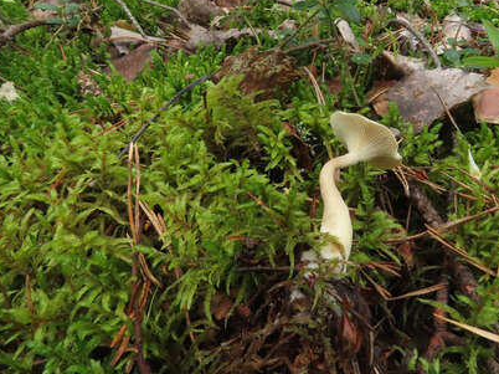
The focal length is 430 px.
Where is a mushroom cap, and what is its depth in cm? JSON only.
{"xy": [366, 139], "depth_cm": 18.8}
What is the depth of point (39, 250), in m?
0.18
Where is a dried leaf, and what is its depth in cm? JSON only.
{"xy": [426, 92], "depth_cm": 24.3}
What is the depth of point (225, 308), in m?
0.17
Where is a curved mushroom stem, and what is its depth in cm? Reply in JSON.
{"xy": [335, 210], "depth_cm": 18.0}
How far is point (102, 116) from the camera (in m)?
0.25
